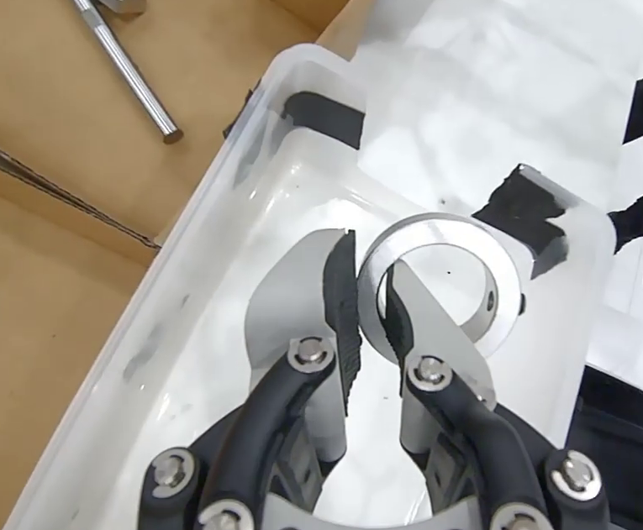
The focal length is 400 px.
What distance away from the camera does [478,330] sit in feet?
0.43

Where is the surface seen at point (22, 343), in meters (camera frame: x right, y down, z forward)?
(-0.164, 0.043, 0.234)

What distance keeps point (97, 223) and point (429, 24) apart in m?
0.30

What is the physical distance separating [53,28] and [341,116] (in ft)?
0.68

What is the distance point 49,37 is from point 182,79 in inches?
3.39

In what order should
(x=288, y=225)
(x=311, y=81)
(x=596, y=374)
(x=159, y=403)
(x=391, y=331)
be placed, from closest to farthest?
1. (x=391, y=331)
2. (x=311, y=81)
3. (x=159, y=403)
4. (x=288, y=225)
5. (x=596, y=374)

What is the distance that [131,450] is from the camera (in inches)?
8.90

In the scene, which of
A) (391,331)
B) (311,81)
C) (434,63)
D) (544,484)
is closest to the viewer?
(544,484)

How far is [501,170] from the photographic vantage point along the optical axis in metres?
0.31

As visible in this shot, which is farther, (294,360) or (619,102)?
(619,102)

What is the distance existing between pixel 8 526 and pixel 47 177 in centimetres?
19.0

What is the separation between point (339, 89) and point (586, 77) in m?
0.30

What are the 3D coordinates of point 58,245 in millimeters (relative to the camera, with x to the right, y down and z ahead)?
(-152, -11, 246)

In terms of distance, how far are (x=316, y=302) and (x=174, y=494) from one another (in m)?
0.05

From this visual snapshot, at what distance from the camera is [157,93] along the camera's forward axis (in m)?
0.28

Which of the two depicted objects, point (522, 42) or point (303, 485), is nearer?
point (303, 485)

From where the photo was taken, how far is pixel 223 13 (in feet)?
0.98

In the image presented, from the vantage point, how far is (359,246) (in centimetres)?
27.6

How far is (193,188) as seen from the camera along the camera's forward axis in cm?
26.9

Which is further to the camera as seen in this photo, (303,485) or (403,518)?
(403,518)

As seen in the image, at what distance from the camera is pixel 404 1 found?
12.95 inches

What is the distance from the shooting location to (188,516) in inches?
2.71

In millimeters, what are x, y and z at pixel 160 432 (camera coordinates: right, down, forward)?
(-90, 94, 233)
